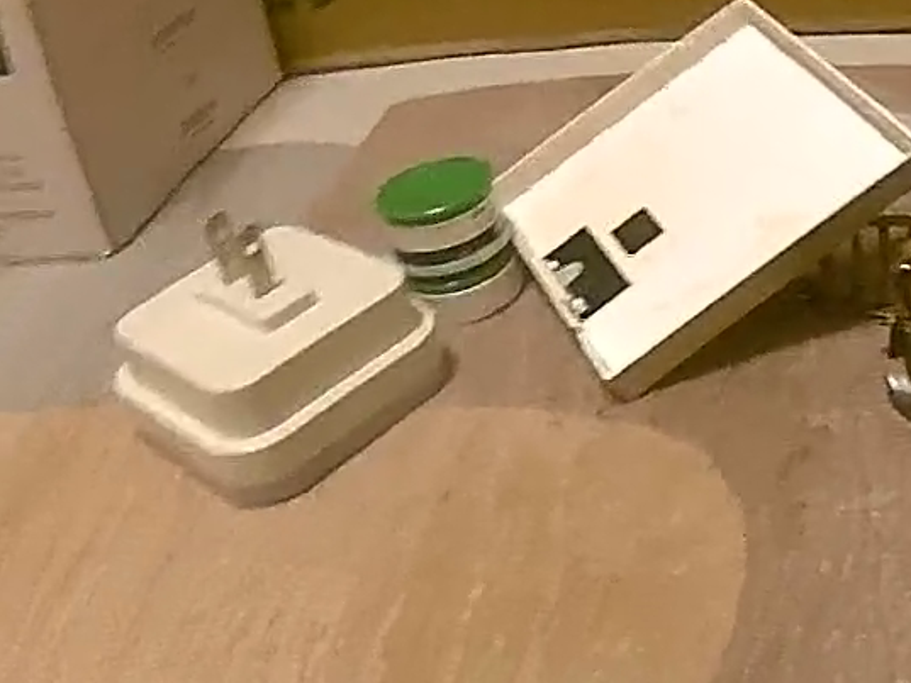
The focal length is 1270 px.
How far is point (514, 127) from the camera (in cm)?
38.7
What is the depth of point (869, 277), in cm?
29.7
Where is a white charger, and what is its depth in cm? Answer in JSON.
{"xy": [280, 356], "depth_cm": 25.7}
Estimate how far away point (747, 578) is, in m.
0.233
